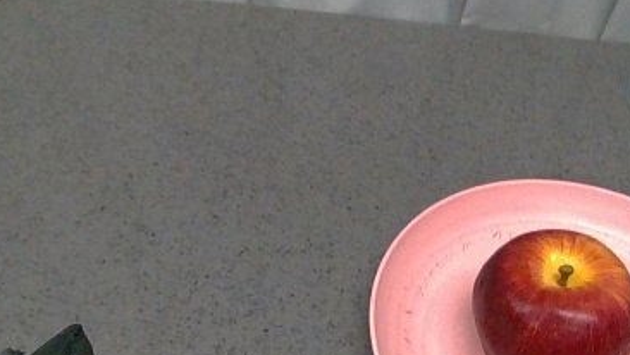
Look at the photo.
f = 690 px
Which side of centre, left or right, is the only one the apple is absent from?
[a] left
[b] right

a

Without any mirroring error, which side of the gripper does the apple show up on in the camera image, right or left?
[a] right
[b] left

a

